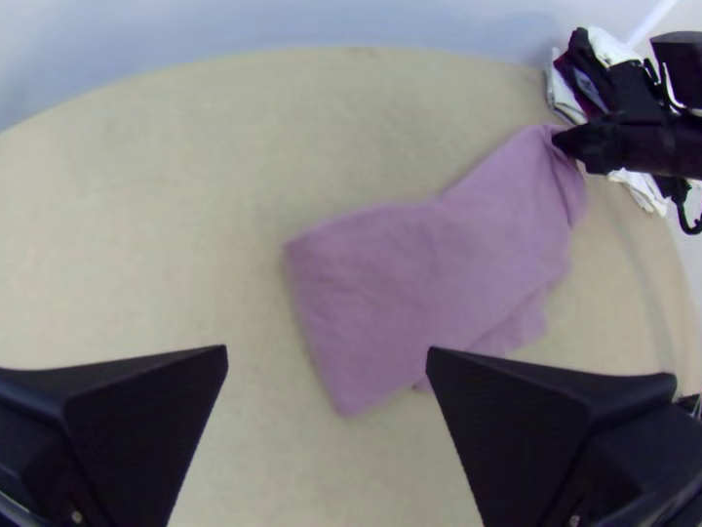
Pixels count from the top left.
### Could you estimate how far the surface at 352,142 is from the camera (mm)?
The surface at 352,142 sits about 297 millimetres away.

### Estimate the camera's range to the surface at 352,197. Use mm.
Depth: 277 millimetres.

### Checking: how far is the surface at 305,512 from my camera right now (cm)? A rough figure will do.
19 centimetres, roughly.

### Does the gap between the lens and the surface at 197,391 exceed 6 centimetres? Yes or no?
yes

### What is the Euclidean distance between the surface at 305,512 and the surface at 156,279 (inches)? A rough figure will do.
My estimate is 8 inches.

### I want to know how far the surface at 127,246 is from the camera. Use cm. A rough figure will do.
It's about 21 centimetres away.

